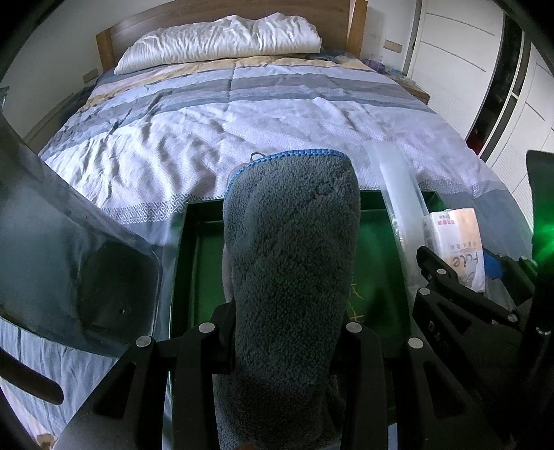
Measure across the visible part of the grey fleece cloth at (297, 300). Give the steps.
Actual size ≈ 4.3 cm
Opposite edges: (234, 297), (345, 303)
Size in pixels = √((345 - 234)² + (303 - 297)²) = 111 px
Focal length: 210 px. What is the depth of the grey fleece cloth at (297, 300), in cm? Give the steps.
Depth = focal length × actual size / size in pixels = 210 × 4.3 / 111 = 8.1 cm
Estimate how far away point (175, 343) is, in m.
0.072
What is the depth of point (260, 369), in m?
0.065
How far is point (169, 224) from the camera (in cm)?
21.6
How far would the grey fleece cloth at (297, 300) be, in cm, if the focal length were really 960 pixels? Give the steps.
Depth = focal length × actual size / size in pixels = 960 × 4.3 / 111 = 37.2 cm
